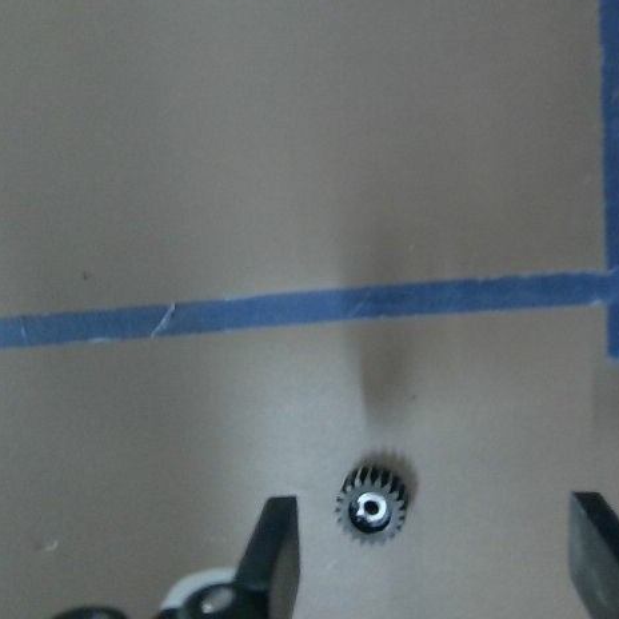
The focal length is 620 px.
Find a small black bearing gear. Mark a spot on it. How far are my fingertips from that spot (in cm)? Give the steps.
Where the fingertips would meet: at (431, 522), depth ~ 16.0 cm
Small black bearing gear: at (372, 498), depth ~ 19.4 cm
Forward = object depth - fingertip depth = 19.4 - 16.0 = 3.4 cm
Right of the fingertips ~ -1.6 cm
Down from the fingertips ~ 0.5 cm
Distance = sqrt(forward**2 + right**2 + down**2) = sqrt(3.4**2 + (-1.6)**2 + 0.5**2) = 3.8 cm
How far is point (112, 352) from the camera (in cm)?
19.8
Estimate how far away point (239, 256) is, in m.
0.190
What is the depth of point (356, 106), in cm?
18.0
